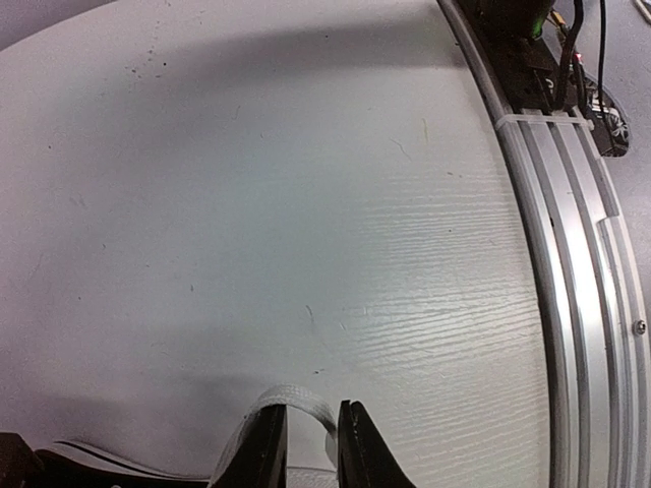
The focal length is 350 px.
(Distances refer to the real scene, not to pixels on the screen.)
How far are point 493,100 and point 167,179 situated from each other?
10.08 inches

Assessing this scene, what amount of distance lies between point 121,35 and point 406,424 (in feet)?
1.406

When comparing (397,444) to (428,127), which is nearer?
(397,444)

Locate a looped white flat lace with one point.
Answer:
(295,394)

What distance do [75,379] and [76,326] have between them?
37 millimetres

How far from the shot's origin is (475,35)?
0.255m

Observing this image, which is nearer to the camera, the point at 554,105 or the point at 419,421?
the point at 419,421

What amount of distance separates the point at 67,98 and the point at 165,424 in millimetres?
306

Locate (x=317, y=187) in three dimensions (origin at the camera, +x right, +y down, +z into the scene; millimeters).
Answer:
(1, -32, 221)

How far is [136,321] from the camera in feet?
0.645

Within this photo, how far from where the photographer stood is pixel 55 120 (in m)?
0.253

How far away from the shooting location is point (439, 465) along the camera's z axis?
0.166m

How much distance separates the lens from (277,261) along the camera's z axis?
0.207m

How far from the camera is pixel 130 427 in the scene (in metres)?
0.175

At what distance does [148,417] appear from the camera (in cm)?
17.8

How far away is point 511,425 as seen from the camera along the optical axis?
170mm

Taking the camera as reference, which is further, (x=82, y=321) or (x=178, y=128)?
(x=178, y=128)

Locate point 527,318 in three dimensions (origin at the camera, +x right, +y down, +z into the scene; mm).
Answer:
(135, 52, 191)
